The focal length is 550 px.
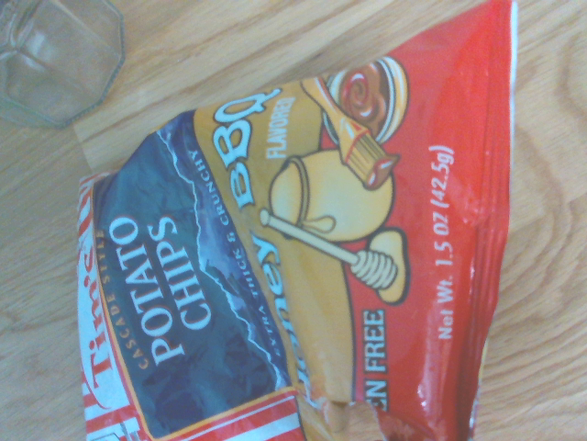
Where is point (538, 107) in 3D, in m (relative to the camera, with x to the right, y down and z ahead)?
(0.084, -0.037, 0.194)

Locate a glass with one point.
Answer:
(55, 55)

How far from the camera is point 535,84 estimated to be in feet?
0.64

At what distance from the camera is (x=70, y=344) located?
0.23 m

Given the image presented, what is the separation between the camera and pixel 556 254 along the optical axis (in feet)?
0.61

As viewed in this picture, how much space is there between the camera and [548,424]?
17.7 centimetres

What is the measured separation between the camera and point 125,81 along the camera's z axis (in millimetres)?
250

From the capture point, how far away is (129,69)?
0.826ft

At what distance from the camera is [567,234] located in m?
0.18

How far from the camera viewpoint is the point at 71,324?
0.750 feet

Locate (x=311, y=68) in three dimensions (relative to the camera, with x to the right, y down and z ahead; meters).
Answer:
(0.007, -0.060, 0.227)
